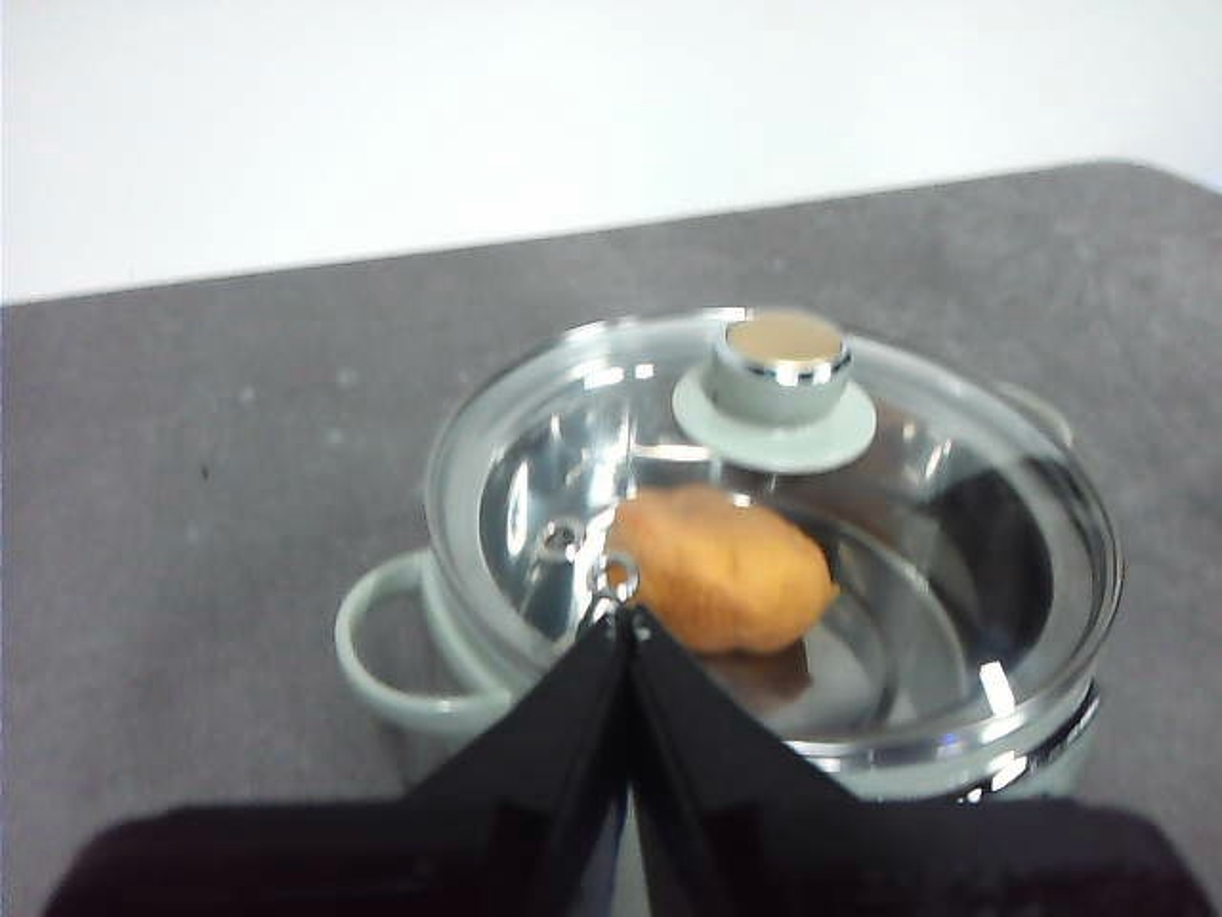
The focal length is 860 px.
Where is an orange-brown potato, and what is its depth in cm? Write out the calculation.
Location: (736, 577)
Opposite edges: (630, 500), (802, 633)
Size in pixels = √((802 - 630)² + (633 - 500)²) = 217 px
Physical size ≈ 8.7 cm
Depth = focal length · physical size / size in pixels = 860 · 8.7 / 217 = 34.5 cm
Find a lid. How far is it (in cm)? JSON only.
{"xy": [961, 526], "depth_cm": 37.1}
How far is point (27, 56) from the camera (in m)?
0.592
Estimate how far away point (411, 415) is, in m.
0.578
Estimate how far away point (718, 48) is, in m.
0.769
